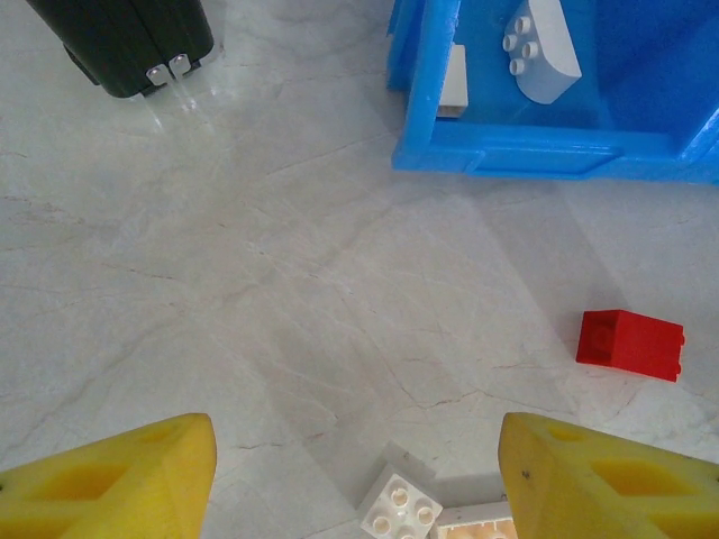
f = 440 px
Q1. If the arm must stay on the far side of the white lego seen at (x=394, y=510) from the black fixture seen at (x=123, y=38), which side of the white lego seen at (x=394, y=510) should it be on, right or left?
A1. Right.

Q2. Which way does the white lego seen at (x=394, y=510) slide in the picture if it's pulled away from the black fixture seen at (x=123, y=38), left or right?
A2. Right.

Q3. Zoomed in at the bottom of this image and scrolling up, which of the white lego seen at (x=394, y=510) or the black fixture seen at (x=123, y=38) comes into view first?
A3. The white lego.

